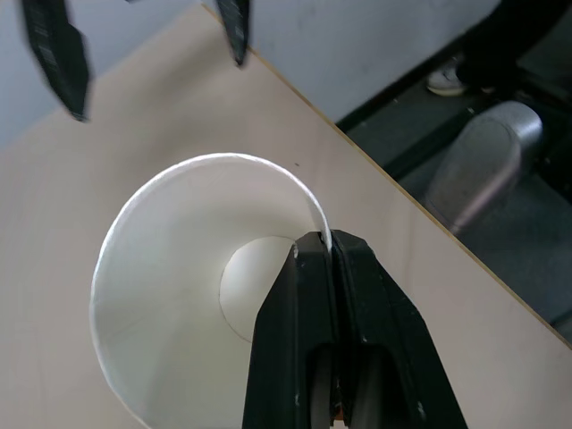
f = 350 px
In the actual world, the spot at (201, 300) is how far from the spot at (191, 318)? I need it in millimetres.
approximately 11 millimetres
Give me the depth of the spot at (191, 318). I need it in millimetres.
approximately 127 millimetres
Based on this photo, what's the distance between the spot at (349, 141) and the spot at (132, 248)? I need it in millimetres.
approximately 270 millimetres
